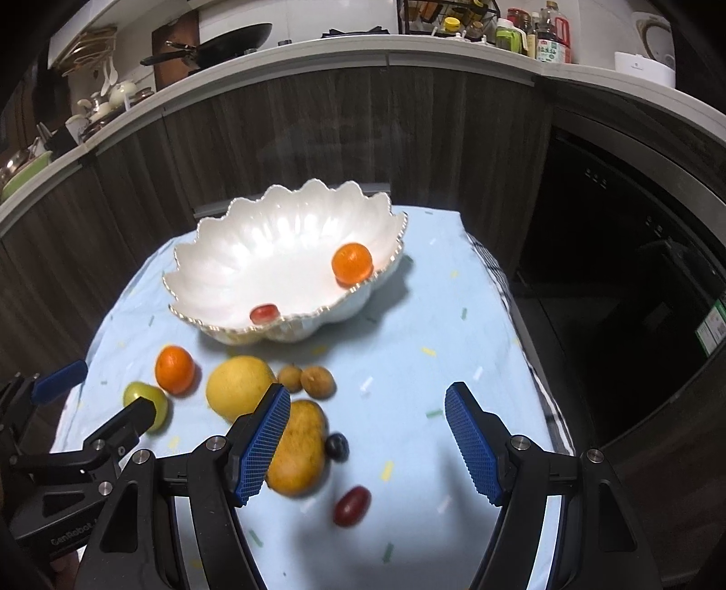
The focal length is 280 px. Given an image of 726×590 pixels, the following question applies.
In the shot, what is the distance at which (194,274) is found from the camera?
29.5 centimetres

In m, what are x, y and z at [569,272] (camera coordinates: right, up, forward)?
(0.460, 0.095, 0.512)

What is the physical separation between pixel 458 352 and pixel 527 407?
80 millimetres

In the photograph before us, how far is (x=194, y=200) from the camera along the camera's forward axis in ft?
2.14

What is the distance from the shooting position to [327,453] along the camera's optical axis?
18.2 centimetres

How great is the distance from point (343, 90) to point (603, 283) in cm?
67.3

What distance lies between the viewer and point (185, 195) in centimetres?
63.4

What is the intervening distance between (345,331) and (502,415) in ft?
0.53

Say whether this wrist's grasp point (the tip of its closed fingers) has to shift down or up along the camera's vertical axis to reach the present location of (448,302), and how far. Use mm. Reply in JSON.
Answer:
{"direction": "up", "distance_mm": 48}

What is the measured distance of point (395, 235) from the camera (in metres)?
0.29

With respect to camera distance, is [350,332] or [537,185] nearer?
[350,332]

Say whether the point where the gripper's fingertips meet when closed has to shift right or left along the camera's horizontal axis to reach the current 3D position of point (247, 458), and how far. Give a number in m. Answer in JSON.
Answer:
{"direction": "left", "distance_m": 0.037}

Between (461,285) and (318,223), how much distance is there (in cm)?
21.8

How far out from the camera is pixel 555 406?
0.20 meters

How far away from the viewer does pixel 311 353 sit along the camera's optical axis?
252mm

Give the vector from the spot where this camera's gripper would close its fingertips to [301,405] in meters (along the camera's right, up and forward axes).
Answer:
(-0.050, -0.031, 0.066)

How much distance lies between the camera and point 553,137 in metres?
0.45

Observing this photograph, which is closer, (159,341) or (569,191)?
(159,341)

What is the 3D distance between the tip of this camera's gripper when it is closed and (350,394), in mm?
101

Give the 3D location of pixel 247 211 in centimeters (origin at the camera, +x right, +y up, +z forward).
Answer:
(-17.6, 15.1, 36.8)

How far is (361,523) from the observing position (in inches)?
5.99

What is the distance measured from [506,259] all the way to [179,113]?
1.04m

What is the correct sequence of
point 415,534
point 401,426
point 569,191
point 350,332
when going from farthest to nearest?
1. point 569,191
2. point 350,332
3. point 401,426
4. point 415,534

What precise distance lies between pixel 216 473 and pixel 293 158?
0.69m

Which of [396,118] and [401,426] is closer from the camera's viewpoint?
[401,426]

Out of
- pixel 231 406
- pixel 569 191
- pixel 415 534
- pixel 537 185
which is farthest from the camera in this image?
pixel 537 185

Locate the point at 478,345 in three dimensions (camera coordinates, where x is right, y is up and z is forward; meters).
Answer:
(0.102, -0.029, 0.242)
